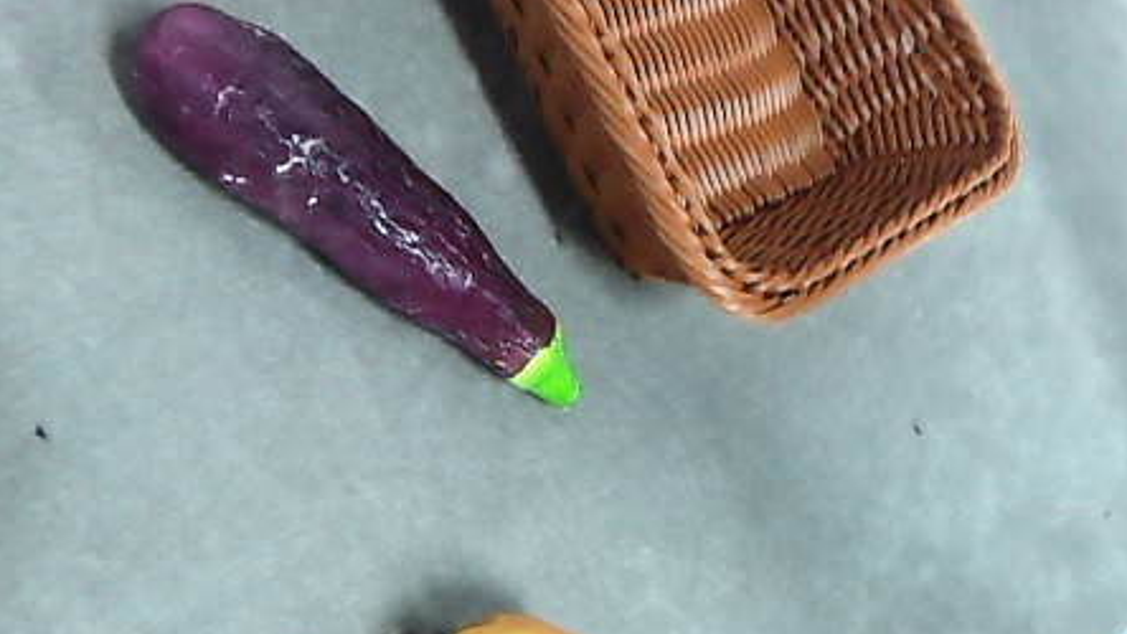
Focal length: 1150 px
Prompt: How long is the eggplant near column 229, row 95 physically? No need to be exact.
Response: 162 millimetres

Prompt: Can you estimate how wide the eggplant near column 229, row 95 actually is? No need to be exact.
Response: 37 millimetres

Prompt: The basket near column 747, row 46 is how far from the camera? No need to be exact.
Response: 463 millimetres

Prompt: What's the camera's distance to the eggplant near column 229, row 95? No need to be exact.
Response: 311 millimetres

